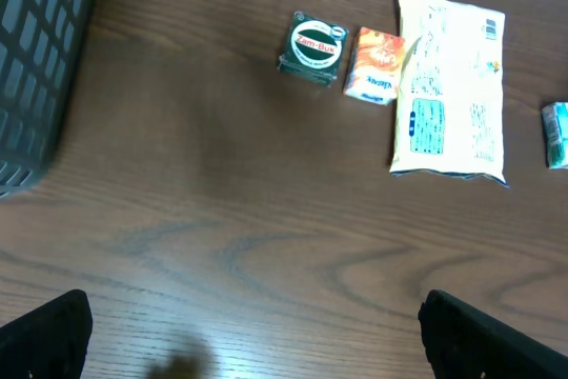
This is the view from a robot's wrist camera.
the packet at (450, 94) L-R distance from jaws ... right: 212 mm
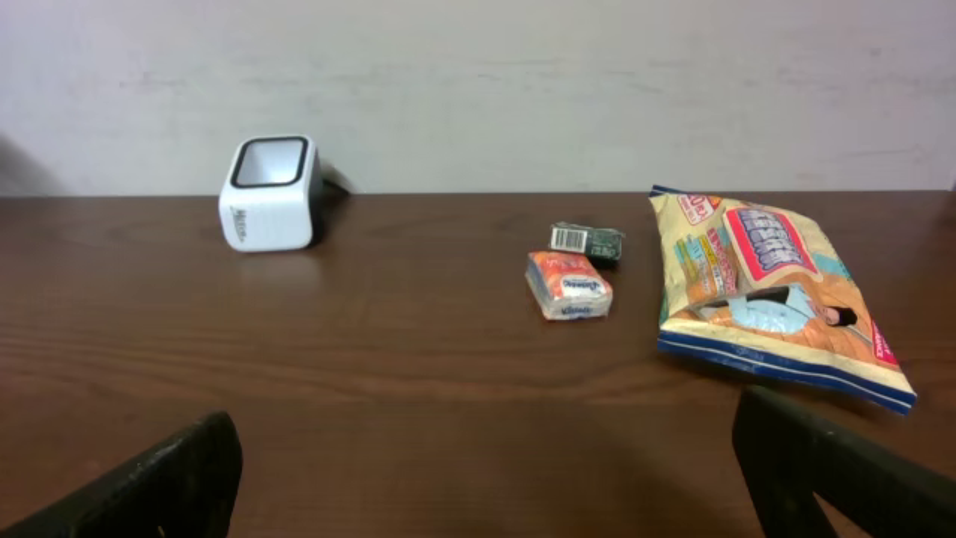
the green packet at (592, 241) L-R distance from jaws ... right: 106 mm
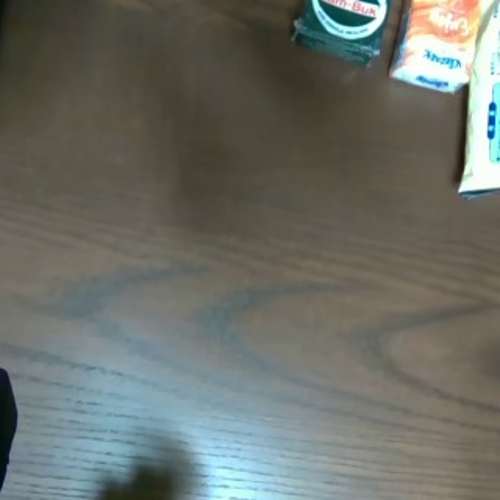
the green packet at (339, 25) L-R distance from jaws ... right: 60 mm
